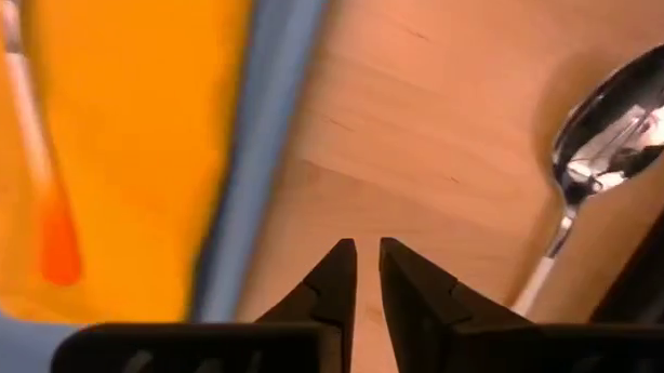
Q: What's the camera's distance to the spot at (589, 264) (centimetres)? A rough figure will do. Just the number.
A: 16
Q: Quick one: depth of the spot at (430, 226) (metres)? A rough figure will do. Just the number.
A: 0.17
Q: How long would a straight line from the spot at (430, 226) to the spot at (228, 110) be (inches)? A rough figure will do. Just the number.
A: 4
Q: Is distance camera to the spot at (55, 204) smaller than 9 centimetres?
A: No.
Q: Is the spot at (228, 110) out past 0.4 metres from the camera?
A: No.
